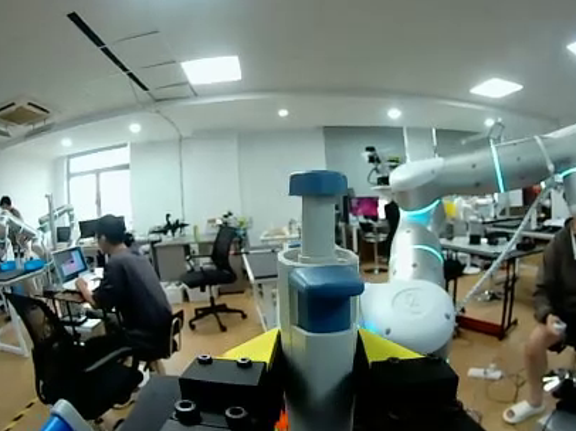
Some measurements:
[request] depth check: point (477, 325) vs point (148, 169), which is farther
[reply] point (148, 169)
[request] depth check: point (379, 95) vs point (375, 210), which is farther
[reply] point (375, 210)
[request] depth check: point (136, 67) vs point (102, 153), which is farther
[reply] point (102, 153)
[request] Where along the depth axis is point (504, 199), counting from the camera in feet? Leave out the unit.
[reply] 14.3
[request] Work out how far point (148, 169) is from point (375, 210). In feet, please. Leave out the unit.
[reply] 13.9
[request] Give the 3D distance separating point (504, 199) and point (136, 67). In feet, please. Leave out the unit.
[reply] 19.0
